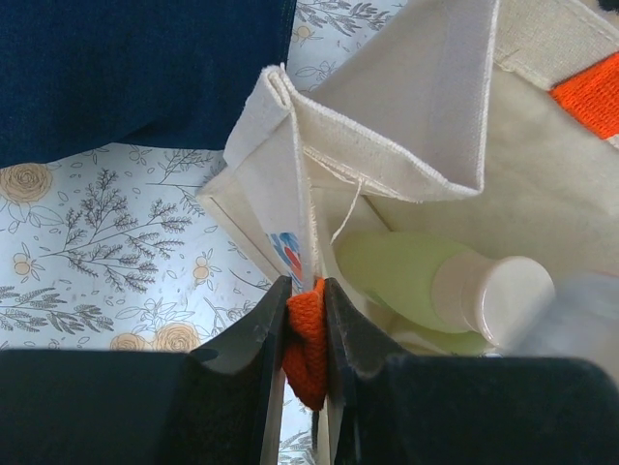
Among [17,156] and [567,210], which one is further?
[17,156]

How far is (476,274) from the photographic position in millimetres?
194

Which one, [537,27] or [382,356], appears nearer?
[382,356]

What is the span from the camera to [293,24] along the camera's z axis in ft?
1.118

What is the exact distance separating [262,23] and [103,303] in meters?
0.262

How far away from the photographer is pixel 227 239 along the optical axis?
0.332 meters

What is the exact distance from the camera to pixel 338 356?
0.076 metres

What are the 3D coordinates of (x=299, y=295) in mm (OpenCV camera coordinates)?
(-4, 17, 114)

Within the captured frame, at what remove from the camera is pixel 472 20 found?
116 millimetres

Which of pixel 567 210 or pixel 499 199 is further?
pixel 499 199

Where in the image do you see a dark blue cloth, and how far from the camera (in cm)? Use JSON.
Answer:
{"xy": [135, 68], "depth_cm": 24.2}

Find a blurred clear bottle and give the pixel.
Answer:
(580, 315)

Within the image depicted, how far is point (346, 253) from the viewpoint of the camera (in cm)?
33.7

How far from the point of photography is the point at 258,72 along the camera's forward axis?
293 mm

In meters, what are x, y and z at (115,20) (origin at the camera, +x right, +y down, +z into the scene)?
(-0.120, -0.133, 0.226)

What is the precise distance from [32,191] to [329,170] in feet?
0.944

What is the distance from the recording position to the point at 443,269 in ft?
0.722

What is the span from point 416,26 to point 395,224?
0.220 meters

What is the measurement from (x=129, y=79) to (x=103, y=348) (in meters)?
0.214
